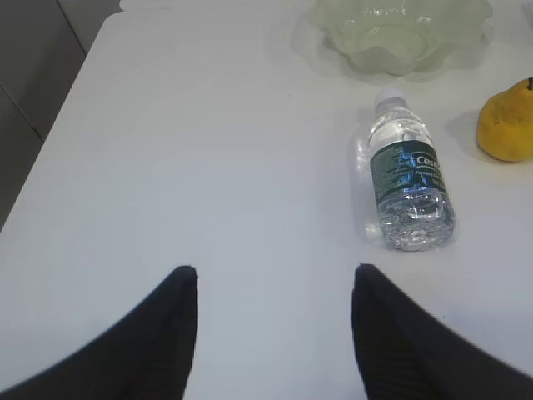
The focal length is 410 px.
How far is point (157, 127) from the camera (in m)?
0.487
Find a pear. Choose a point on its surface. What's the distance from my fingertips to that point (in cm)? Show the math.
Where the fingertips would meet: at (274, 294), depth ≈ 12.0 cm
Pear: at (506, 125), depth ≈ 38.2 cm
Ahead = object depth − fingertip depth = 38.2 − 12.0 = 26.2 cm
Right of the fingertips ≈ 21.9 cm
Down from the fingertips ≈ -8.8 cm
Distance = √(ahead² + right² + down²) = √(26.2² + 21.9² + (-8.8)²) = 35.3 cm
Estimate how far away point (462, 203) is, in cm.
39.0
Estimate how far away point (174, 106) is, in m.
0.509
